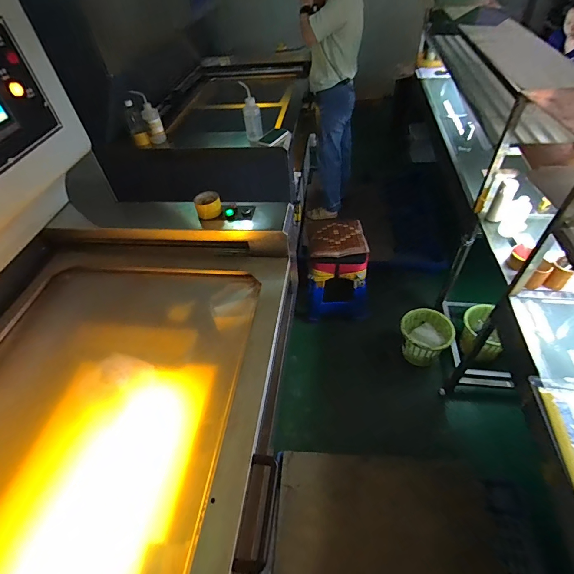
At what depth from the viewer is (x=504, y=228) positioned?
4.940 ft

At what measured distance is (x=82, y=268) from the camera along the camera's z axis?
3.968ft

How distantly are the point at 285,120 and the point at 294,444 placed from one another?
188.9cm

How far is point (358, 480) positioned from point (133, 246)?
4.385ft

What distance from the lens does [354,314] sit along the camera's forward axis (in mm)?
2001

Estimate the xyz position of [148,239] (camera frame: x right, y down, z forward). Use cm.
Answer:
(-49.9, -17.3, 122.0)

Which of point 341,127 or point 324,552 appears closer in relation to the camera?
point 324,552

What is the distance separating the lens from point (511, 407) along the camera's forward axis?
5.120 ft

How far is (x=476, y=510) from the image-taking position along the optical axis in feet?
4.499

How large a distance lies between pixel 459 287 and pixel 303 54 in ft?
6.208

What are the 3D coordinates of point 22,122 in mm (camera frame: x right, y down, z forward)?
(-678, -423, 867)

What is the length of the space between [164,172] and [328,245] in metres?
0.949

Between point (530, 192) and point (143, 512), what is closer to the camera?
point (143, 512)

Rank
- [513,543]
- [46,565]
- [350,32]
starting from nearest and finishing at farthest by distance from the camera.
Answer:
1. [46,565]
2. [513,543]
3. [350,32]

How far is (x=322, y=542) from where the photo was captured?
1.328 metres

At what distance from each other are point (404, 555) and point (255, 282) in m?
1.224

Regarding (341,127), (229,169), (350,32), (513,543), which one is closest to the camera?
(513,543)

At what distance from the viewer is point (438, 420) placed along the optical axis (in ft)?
5.519

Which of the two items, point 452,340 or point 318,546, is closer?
point 318,546

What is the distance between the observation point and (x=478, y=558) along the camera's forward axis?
1.269m

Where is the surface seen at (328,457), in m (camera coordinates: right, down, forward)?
(0.184, 0.757, 1.502)

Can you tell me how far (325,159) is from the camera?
2.429 metres

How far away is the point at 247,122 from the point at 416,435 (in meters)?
1.675
